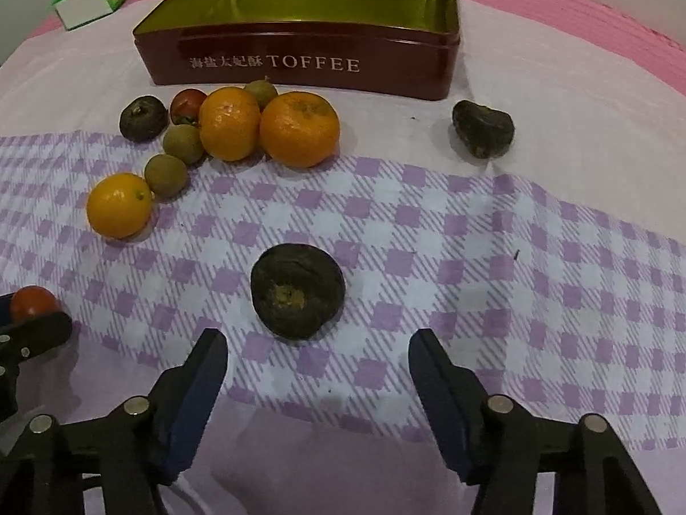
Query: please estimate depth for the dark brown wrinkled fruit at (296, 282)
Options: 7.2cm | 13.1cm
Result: 13.1cm
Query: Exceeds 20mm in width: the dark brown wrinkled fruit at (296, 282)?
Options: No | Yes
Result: Yes
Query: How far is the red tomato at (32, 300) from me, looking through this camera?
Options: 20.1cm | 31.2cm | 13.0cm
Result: 13.0cm
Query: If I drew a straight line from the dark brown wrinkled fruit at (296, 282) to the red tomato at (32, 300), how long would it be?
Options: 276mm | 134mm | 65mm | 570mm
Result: 134mm
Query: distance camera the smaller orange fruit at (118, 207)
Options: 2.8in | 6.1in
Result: 6.1in
